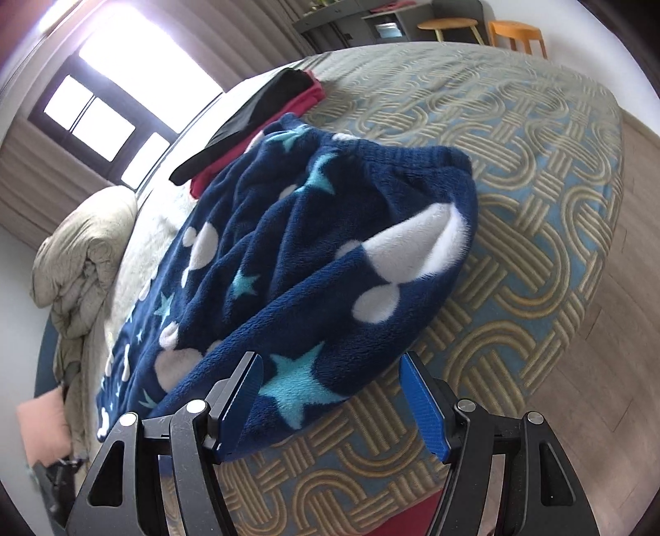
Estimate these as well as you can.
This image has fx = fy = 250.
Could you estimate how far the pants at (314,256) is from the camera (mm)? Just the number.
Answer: 165
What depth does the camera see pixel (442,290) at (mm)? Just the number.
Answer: 117
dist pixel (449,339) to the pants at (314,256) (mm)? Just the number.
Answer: 97
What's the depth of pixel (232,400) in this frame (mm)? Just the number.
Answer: 78
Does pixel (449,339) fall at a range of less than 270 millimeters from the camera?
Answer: yes
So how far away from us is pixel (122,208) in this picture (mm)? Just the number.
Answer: 805
